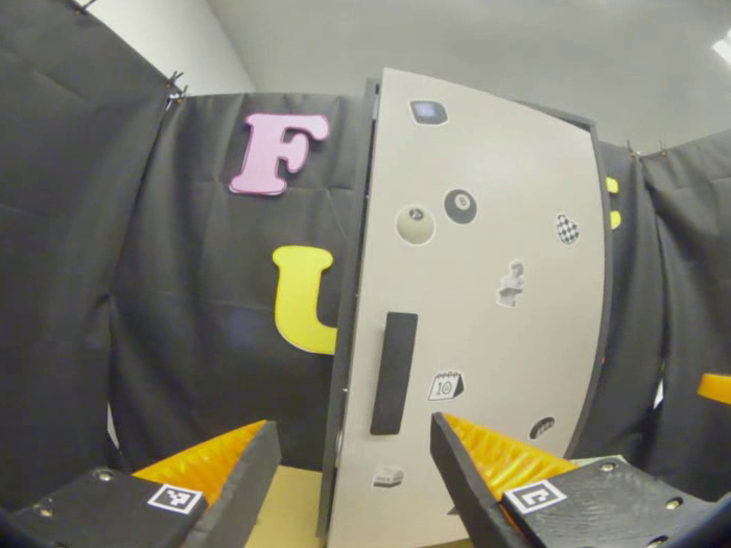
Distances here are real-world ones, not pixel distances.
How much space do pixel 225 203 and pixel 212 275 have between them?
0.844 feet

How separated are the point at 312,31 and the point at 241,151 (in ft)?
5.435

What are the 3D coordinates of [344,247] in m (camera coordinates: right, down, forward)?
(-0.060, -0.082, 0.926)

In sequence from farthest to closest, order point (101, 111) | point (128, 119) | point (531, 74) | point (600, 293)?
point (531, 74) → point (128, 119) → point (101, 111) → point (600, 293)

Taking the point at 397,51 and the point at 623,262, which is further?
the point at 397,51

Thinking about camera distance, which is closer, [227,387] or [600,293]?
[600,293]

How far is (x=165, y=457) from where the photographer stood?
32.05 inches

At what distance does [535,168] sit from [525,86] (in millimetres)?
2307

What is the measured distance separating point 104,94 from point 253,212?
2.427 feet

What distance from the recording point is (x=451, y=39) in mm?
1663

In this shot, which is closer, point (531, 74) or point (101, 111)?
point (101, 111)

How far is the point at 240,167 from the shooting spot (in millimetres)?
972

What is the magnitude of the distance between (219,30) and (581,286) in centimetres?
269.3

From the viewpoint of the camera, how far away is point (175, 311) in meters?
0.873

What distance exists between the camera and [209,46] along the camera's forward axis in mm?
1568

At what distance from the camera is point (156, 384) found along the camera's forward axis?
2.753 feet

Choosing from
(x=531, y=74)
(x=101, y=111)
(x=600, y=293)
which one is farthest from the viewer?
(x=531, y=74)

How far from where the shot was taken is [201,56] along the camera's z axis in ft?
4.998

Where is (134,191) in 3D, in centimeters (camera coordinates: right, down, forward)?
(-77.1, -30.0, 88.7)

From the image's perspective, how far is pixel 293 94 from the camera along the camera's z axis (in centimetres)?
105.0

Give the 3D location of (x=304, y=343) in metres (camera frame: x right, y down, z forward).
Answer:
(-0.161, 0.213, 0.862)

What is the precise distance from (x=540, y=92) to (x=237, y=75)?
7.773ft

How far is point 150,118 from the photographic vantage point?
2.986 feet
